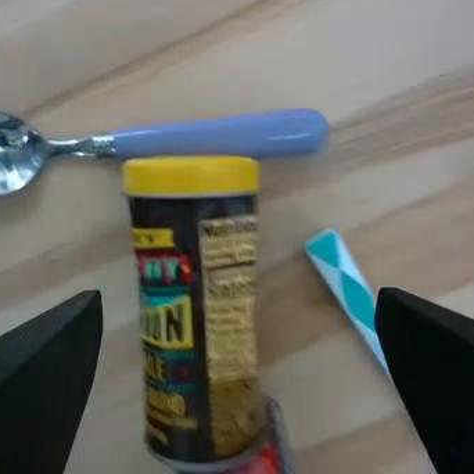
forward fingertip travel left to the blue-handled spoon located at (111, 140): 0.092m
the spice jar located at (194, 308) fingertip range: 0.043m
the striped handle located at (341, 275) side relative to gripper (left/right): right
vertical TCP jog to the blue-handled spoon located at (111, 140) in wrist frame: 0.026m up
